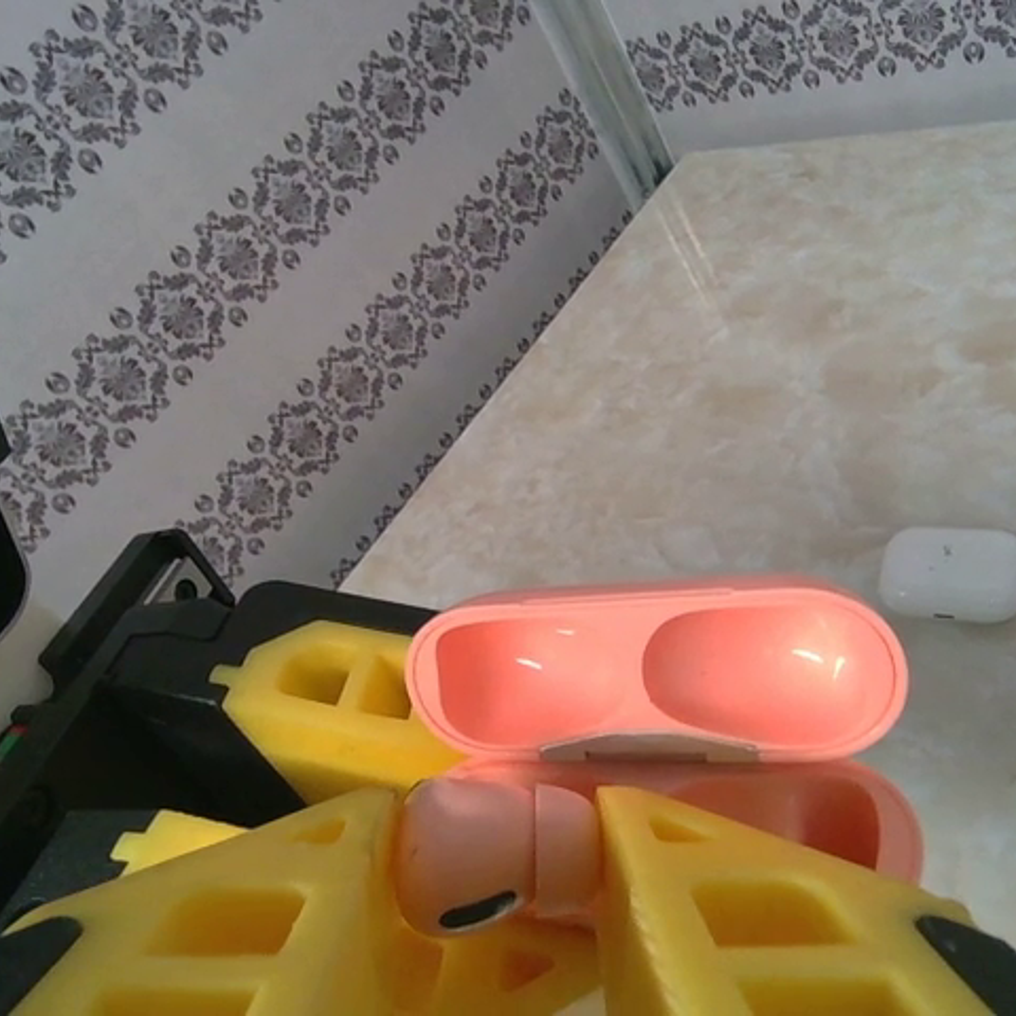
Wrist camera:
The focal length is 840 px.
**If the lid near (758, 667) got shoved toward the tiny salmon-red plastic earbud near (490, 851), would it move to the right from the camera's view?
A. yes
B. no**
B. no

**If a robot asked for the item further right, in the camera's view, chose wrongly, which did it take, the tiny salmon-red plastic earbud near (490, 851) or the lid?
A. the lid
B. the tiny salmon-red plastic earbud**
B. the tiny salmon-red plastic earbud

